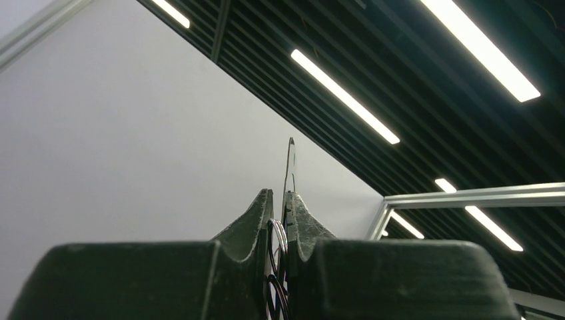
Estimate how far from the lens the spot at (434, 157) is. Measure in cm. Roughly 253.3 centimetres
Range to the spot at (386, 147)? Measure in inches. Roughly 107.9 inches
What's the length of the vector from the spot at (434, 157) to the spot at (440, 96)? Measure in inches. Roughly 29.8 inches
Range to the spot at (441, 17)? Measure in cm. Roughly 146.1 centimetres
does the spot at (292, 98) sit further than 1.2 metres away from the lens Yes
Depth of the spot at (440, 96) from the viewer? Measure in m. Roughly 1.953 metres
